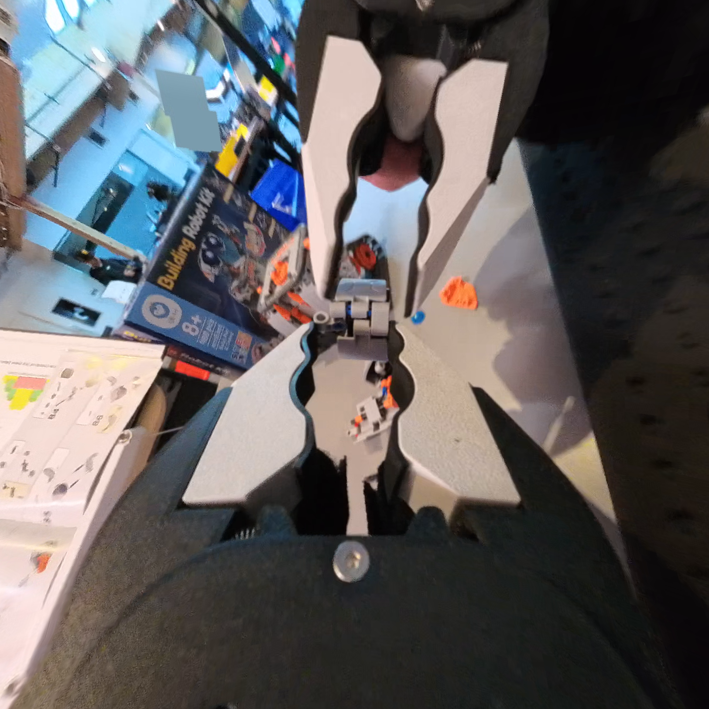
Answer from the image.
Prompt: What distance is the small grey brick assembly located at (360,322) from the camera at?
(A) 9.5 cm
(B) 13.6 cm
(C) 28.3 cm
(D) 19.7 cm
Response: (B)

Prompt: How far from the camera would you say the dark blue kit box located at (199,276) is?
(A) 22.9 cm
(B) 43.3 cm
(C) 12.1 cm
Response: (B)

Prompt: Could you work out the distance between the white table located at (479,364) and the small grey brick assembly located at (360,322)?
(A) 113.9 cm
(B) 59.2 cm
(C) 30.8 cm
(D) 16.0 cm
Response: (D)

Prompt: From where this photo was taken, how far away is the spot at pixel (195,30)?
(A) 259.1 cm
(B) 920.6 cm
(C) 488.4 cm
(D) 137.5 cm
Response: (C)

